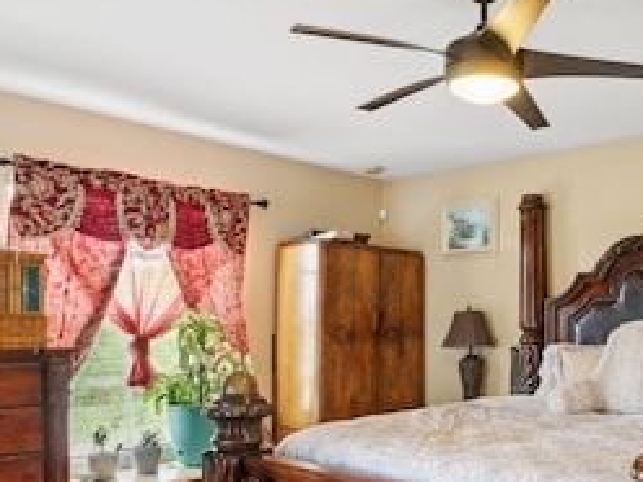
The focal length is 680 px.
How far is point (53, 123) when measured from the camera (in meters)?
4.45

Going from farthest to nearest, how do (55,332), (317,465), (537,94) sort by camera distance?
(55,332), (537,94), (317,465)

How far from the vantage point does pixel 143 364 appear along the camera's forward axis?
185 inches

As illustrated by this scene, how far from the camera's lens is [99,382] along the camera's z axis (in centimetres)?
463

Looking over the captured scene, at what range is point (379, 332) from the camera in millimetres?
5138

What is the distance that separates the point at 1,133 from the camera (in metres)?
4.30

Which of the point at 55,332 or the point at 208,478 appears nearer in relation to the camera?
the point at 208,478

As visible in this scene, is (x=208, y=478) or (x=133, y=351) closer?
(x=208, y=478)

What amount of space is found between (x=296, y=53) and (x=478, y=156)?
6.63ft

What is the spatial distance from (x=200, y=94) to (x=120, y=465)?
7.50ft

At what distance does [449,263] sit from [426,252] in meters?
0.25

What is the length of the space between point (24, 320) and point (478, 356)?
9.03 feet

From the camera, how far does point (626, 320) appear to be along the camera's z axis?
12.5 feet

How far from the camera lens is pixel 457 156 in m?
4.95

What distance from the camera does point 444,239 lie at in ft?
17.6

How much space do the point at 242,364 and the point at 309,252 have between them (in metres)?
0.88

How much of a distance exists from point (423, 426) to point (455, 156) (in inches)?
101

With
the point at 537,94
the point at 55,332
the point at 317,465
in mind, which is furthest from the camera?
the point at 55,332

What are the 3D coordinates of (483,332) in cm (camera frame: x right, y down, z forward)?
(119, 68, 483)

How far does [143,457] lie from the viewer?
13.9 feet

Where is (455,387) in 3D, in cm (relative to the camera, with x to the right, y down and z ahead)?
(106, 116, 521)

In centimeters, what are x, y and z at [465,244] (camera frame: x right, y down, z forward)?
(113, 3, 520)
